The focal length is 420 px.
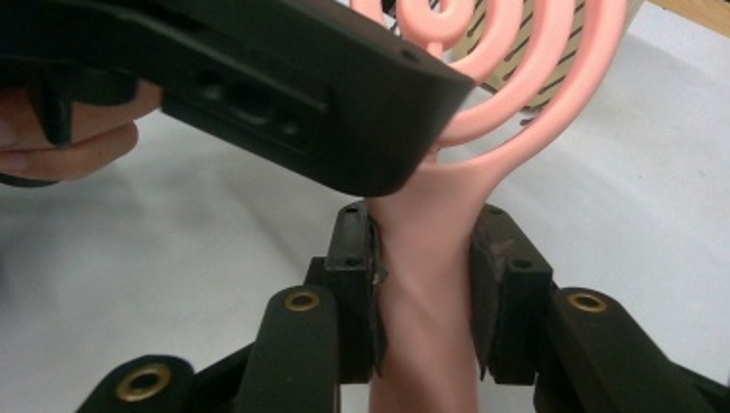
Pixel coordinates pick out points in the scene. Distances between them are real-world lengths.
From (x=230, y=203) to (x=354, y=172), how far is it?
170 mm

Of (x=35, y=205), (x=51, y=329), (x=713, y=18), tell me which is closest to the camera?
(x=51, y=329)

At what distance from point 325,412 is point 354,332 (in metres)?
0.025

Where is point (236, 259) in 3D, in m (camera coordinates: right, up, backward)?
(-0.060, -0.025, -0.198)

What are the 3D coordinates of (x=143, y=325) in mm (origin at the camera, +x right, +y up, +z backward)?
(-94, -51, -181)

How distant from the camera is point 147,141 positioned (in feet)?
0.794

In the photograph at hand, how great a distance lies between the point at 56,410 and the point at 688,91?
0.377 meters

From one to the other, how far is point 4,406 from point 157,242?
0.268 ft

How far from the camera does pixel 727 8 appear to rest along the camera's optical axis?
1.170 feet

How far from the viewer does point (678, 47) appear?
29.3 centimetres

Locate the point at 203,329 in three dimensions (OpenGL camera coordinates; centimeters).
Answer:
(-6.9, -5.2, -18.0)

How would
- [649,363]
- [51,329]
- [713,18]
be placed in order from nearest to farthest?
[649,363] < [51,329] < [713,18]

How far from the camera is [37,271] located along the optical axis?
19.6 cm

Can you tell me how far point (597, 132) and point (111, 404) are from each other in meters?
0.266

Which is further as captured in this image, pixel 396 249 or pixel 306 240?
pixel 306 240

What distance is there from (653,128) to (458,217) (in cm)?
23.4

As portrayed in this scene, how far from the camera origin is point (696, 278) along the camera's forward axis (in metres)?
0.191

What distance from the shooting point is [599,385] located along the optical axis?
0.049 m

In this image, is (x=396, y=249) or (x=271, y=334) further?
(x=396, y=249)

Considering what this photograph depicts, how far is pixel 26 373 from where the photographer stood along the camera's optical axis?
0.170 meters

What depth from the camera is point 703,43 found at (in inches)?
11.64

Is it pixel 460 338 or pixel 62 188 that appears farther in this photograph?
pixel 62 188

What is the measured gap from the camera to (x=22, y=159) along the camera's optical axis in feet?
0.425
